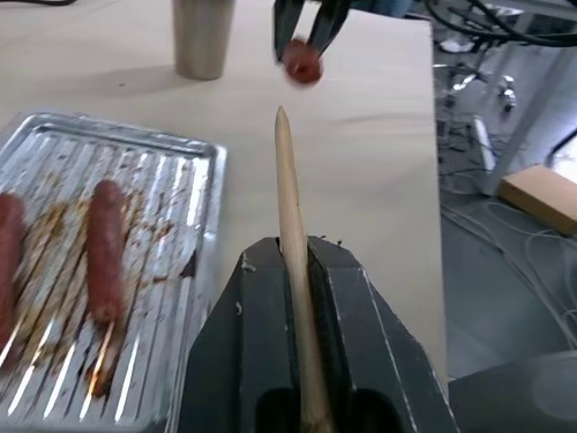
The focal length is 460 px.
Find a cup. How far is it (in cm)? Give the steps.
Location: (204, 21)
Opposite edges: (173, 23), (230, 23)
Size in pixels = 230 - 173 = 57 px
True size ~ 5.1 cm
Distance = focal length * true size / size in pixels = 460 * 5.1 / 57 = 41.2 cm
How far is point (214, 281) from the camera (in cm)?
21.9
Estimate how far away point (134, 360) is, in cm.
18.3
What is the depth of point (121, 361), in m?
0.182
